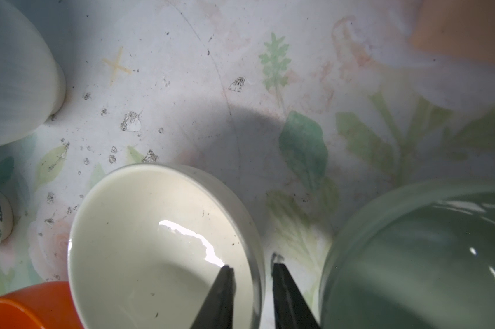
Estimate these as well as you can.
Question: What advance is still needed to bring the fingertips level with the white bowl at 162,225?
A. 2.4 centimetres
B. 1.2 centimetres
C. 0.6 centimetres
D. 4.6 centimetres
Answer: D

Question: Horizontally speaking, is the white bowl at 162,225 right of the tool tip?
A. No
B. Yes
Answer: A

